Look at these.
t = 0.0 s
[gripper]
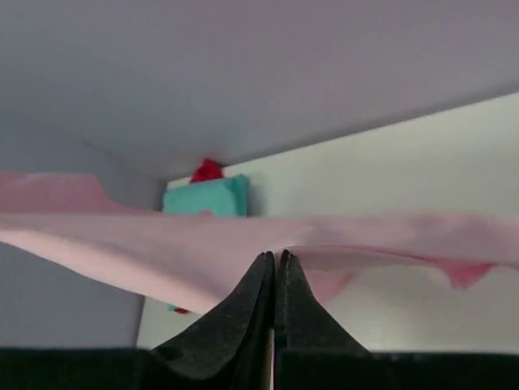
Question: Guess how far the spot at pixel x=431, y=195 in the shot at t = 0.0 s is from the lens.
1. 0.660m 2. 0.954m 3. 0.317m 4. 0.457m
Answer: 1

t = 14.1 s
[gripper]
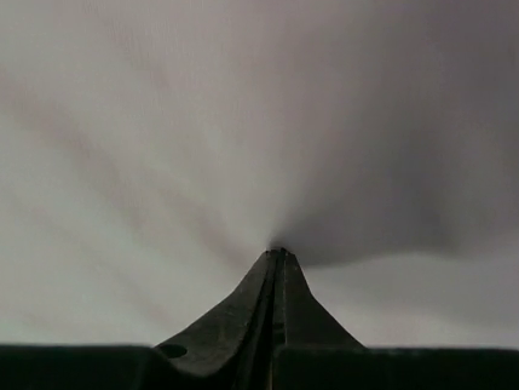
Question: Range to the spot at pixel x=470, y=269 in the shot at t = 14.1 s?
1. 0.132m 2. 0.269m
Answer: 1

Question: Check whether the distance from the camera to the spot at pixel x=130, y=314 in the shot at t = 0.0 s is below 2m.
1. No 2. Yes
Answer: 2

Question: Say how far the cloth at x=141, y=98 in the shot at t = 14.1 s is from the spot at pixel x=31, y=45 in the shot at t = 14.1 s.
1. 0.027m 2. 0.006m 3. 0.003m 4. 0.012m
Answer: 1

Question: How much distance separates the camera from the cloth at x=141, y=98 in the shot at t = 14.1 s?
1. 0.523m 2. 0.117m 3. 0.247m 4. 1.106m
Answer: 2

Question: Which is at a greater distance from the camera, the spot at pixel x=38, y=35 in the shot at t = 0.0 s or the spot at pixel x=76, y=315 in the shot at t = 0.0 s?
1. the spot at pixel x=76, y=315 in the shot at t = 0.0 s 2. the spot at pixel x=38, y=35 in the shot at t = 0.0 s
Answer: 1

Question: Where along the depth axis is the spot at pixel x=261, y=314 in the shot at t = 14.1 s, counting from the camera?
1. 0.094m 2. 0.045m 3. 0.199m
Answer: 1

